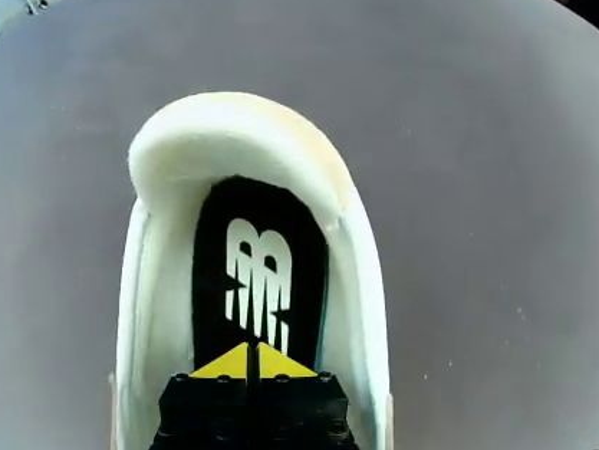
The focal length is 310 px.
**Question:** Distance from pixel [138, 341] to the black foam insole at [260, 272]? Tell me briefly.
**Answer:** The distance is about 5.5 cm.

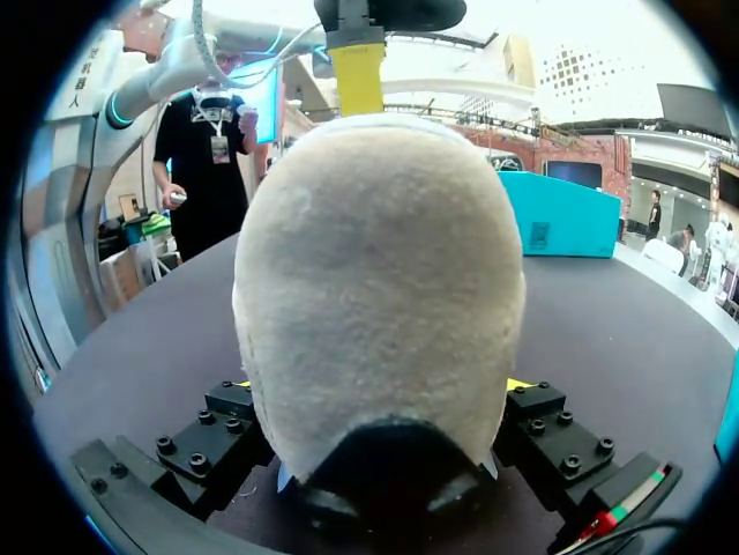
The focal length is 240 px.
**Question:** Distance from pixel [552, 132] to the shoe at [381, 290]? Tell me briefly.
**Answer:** The distance is about 646.1 cm.

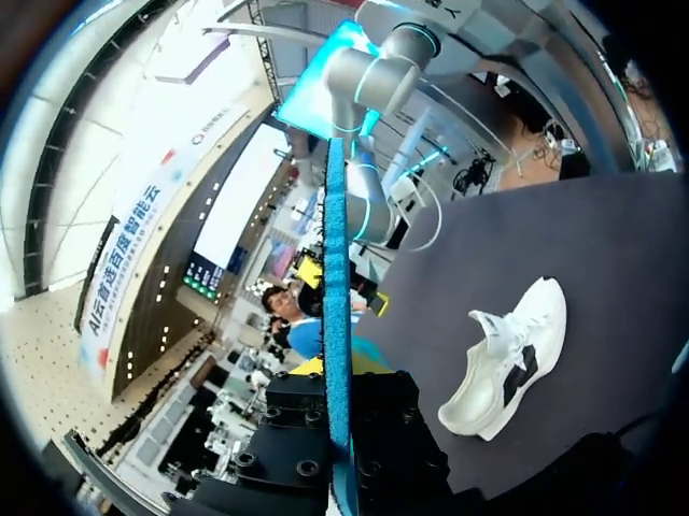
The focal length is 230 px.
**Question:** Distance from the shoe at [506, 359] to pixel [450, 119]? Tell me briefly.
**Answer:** The distance is about 211.4 cm.

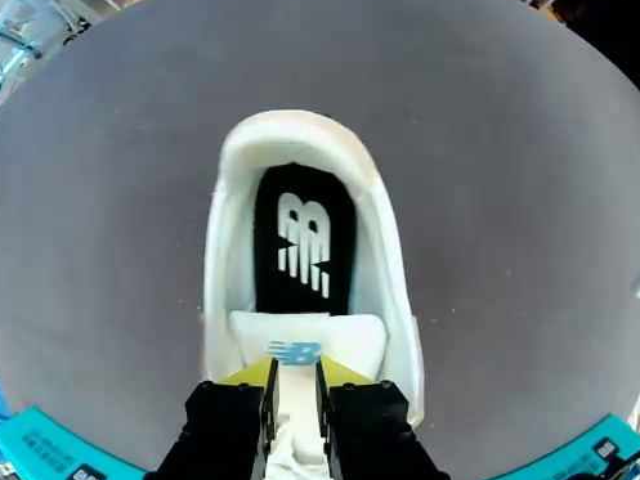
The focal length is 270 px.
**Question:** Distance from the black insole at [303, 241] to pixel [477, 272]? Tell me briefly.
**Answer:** The distance is about 14.5 cm.

